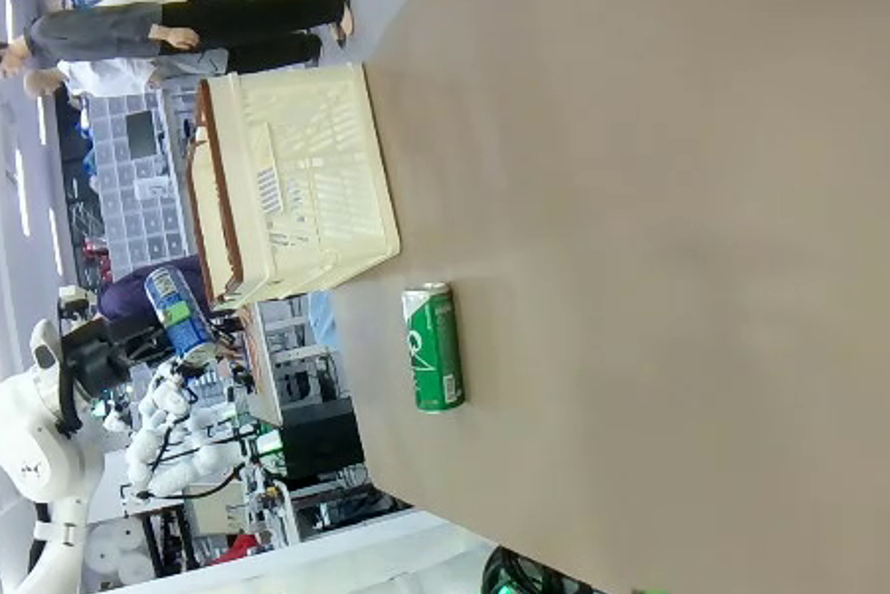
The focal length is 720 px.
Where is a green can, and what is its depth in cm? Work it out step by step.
Pixel: (428, 349)
Endpoints: (425, 286), (443, 411)
Apparent size = √((443 - 425)² + (411 - 286)²) = 126 px
True size ≈ 13.1 cm
Depth = focal length × true size / apparent size = 720 × 13.1 / 126 = 74.9 cm
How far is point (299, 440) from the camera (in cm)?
327.4
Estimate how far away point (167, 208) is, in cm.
583.0
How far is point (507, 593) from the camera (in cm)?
94.0
